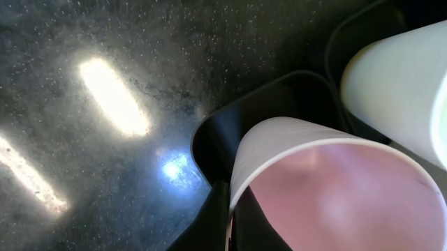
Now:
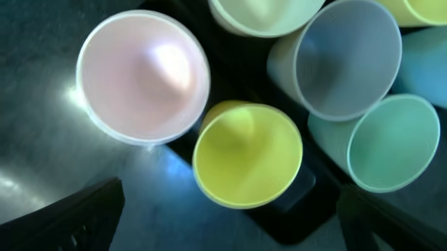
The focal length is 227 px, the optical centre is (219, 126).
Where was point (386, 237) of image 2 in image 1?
on the gripper
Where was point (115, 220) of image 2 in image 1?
on the gripper
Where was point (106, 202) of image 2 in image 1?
on the gripper
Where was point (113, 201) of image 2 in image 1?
on the gripper
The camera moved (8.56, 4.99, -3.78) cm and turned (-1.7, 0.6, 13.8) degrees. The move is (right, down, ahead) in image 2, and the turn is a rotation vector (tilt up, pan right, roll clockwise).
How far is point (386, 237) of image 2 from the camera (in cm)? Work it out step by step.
Match in image 1: it moves with the camera, so can't triangulate
Depth by eye: about 6.8 cm
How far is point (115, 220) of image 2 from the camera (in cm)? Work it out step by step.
Match in image 1: it moves with the camera, so can't triangulate
Depth by eye: about 9.4 cm
